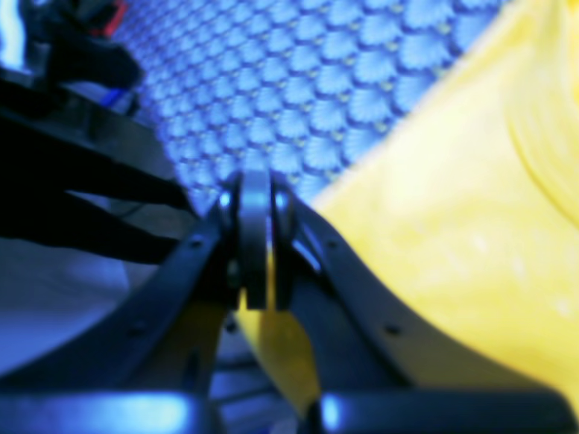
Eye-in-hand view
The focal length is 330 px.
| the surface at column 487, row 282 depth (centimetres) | 14.4 |
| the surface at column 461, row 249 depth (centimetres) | 15.2 |
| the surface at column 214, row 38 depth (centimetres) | 32.3 |
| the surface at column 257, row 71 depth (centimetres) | 27.4 |
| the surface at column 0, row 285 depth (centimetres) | 131.1 |
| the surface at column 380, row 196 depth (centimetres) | 17.9 |
